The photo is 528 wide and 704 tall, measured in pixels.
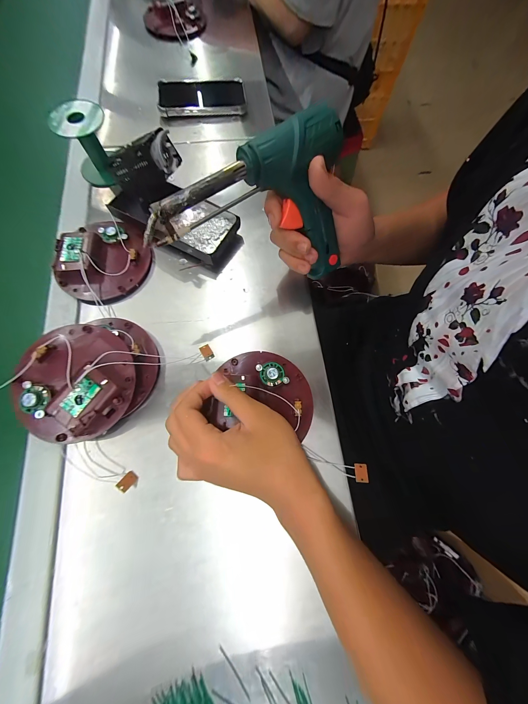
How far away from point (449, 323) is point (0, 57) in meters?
1.625

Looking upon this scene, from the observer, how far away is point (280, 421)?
0.222 meters

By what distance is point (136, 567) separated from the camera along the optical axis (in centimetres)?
23.0

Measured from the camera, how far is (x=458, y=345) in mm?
193

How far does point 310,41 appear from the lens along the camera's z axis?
21.22 inches

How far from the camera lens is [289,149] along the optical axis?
18.9 centimetres

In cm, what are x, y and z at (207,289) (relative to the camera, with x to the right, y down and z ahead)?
(-10.6, -11.7, 44.6)

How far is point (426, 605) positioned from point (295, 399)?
747mm

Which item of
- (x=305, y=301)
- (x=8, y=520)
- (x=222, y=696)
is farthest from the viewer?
(x=8, y=520)

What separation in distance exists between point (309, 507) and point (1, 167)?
1314 millimetres

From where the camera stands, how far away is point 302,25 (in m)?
0.490

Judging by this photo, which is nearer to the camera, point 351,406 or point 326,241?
point 326,241

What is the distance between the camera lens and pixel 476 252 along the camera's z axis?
0.198m

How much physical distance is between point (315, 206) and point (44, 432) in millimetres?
348

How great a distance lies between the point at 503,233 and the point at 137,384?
357mm

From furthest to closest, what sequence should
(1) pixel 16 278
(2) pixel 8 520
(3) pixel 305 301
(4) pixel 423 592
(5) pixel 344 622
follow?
(1) pixel 16 278
(4) pixel 423 592
(2) pixel 8 520
(3) pixel 305 301
(5) pixel 344 622

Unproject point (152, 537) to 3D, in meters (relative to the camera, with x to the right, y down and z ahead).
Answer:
(-0.112, 0.186, 0.240)

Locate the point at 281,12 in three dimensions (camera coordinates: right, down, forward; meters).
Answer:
(0.038, -0.749, 0.526)

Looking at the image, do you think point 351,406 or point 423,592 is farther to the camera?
point 423,592

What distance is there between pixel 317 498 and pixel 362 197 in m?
0.269

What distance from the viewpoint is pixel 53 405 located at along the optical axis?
23.2cm

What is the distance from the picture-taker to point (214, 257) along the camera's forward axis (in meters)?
0.313

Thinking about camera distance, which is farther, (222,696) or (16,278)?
(16,278)
